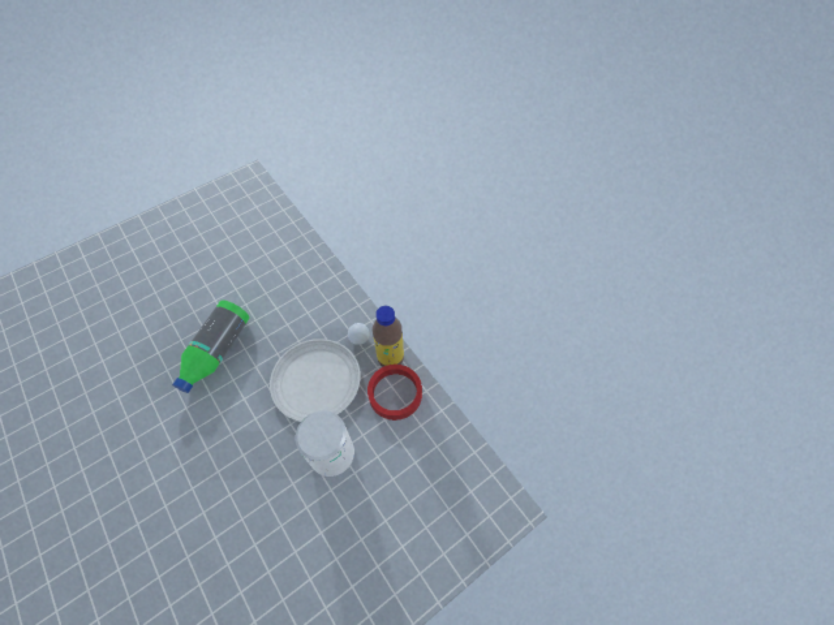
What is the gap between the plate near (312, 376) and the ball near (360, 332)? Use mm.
14
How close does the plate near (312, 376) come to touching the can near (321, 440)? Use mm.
18
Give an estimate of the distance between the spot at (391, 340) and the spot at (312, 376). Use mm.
182
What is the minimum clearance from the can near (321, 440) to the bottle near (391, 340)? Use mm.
137
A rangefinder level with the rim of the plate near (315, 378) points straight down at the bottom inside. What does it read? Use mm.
10
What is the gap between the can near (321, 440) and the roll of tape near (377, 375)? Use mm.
62
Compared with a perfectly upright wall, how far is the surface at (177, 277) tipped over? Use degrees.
90
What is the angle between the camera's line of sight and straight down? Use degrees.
31
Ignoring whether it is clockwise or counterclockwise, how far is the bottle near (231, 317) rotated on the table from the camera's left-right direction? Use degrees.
68
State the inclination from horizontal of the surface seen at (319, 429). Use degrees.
0
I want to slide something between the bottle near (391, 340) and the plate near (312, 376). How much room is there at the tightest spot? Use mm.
36
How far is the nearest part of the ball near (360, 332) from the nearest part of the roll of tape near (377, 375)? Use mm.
63
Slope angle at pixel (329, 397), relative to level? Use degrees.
0
